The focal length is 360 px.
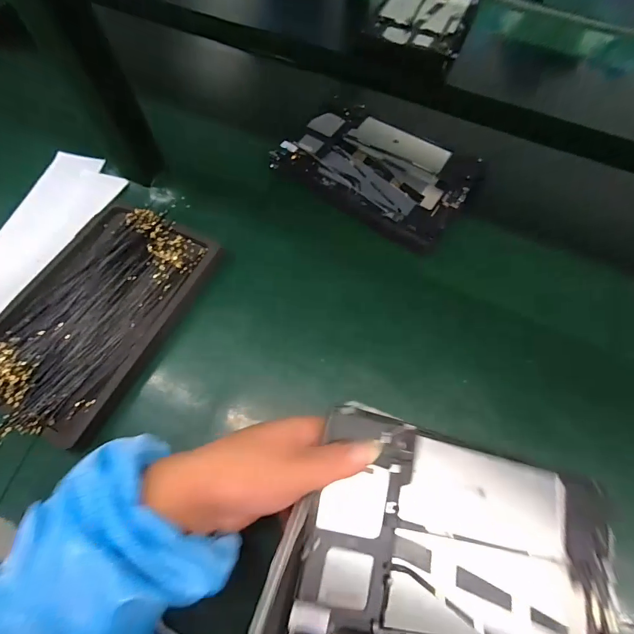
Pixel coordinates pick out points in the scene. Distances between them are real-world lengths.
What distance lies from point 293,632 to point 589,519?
0.239 m

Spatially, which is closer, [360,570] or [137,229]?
[360,570]

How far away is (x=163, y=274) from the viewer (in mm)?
391

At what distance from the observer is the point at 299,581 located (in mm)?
207

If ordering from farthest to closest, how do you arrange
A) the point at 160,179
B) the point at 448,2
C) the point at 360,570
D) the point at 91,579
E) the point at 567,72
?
the point at 567,72, the point at 448,2, the point at 160,179, the point at 360,570, the point at 91,579

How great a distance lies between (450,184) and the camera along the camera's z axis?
1.443ft

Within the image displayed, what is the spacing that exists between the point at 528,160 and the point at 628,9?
64.1 centimetres

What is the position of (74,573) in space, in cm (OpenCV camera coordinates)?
(-11.7, 12.4, 17.3)

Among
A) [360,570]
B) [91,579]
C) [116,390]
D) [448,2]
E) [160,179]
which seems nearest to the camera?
[91,579]

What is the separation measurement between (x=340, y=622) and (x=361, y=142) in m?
0.491

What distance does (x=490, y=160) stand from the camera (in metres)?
0.680

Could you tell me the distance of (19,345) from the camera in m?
0.349

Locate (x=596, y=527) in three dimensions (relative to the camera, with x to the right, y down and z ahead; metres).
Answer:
(0.216, 0.163, 0.276)

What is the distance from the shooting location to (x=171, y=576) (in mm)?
191

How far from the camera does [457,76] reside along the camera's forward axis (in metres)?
1.127

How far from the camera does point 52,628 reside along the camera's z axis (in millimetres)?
168

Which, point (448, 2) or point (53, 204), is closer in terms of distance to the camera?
point (53, 204)

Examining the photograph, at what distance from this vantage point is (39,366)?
1.125 feet

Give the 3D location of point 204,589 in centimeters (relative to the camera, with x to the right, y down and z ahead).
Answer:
(-6.1, 14.8, 19.4)

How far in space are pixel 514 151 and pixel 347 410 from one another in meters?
0.638

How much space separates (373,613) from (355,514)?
54 mm

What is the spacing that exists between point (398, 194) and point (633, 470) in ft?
1.243

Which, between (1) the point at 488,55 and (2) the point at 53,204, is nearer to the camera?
(2) the point at 53,204
